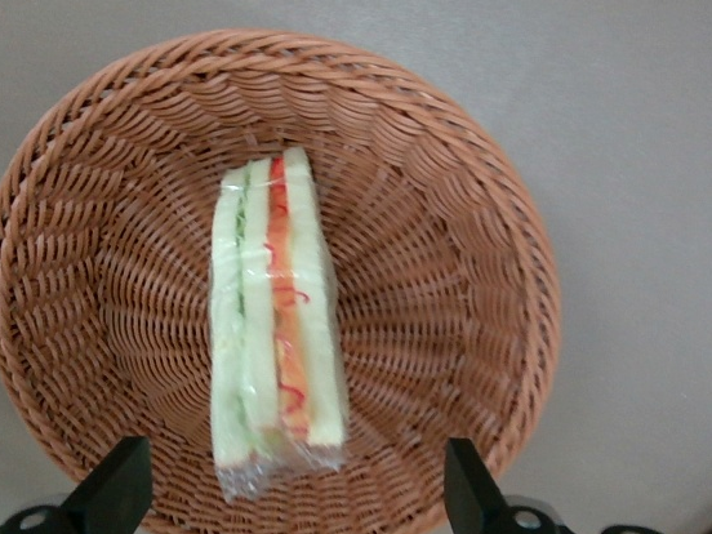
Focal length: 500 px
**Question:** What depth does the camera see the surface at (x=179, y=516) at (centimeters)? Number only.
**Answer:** 29.4

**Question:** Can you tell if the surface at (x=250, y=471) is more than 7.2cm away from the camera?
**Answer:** yep

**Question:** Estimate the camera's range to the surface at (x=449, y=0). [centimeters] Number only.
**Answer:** 25.0

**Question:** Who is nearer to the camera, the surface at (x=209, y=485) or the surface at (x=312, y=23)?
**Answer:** surface at (x=312, y=23)

